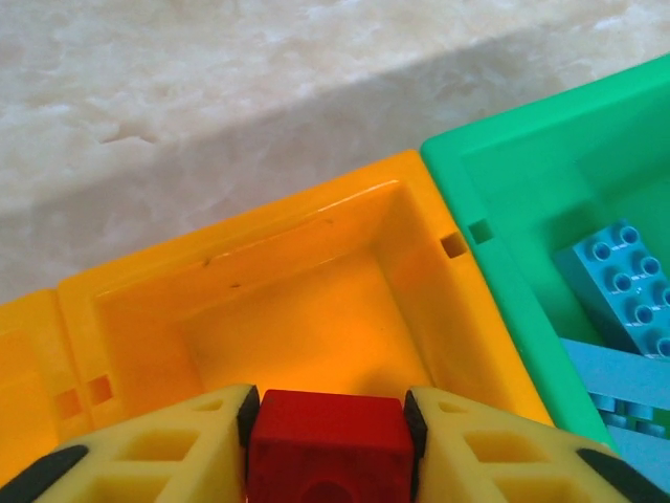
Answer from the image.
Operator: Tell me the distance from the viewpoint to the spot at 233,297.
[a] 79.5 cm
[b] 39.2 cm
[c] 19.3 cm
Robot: c
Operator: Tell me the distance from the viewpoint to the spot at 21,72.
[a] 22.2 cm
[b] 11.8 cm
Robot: a
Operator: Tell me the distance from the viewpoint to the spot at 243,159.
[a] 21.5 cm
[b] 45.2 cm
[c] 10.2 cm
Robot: a
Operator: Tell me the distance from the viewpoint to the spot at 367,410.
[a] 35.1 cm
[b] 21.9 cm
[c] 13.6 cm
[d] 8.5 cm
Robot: d
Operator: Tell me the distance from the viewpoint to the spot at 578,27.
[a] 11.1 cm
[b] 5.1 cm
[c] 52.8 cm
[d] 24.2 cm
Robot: d
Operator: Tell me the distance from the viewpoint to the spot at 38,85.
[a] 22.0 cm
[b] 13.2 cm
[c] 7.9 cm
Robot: a
